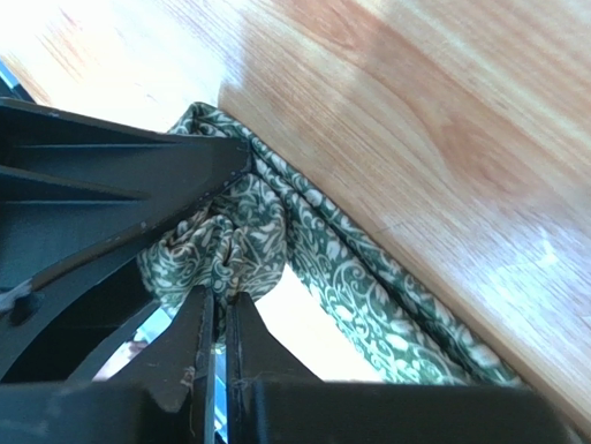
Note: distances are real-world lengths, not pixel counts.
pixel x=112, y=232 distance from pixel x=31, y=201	26 mm
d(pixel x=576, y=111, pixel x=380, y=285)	73 mm
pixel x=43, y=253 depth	124 mm
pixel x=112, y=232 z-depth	131 mm
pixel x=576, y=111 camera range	80 mm
